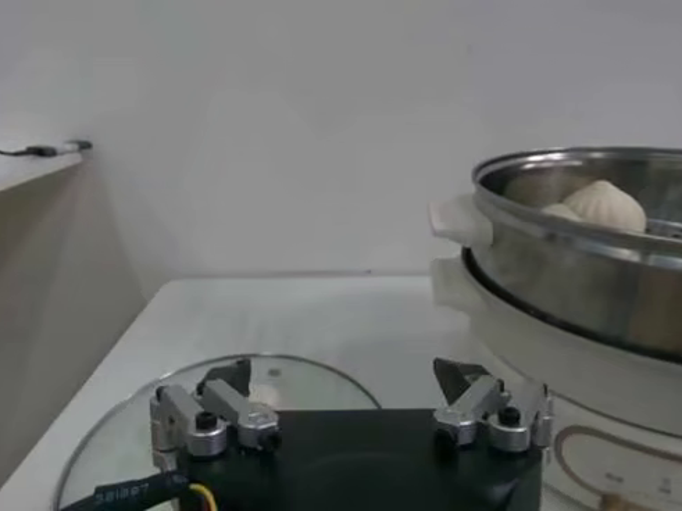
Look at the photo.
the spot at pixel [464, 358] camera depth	515 mm
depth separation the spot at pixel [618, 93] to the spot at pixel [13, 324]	153 mm
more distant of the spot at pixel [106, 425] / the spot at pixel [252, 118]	The spot at pixel [252, 118]
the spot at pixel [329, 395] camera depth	455 mm
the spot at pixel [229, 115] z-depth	634 mm
